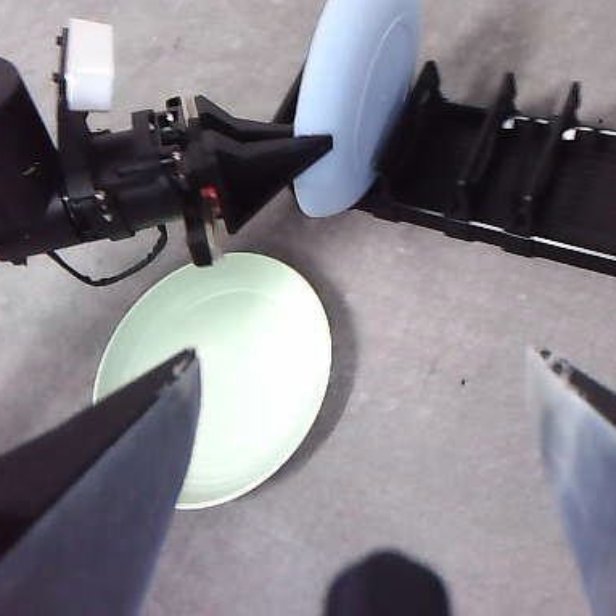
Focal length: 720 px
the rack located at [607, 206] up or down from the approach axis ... down
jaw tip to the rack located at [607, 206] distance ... 17.6 in
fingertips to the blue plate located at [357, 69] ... 14.3 in
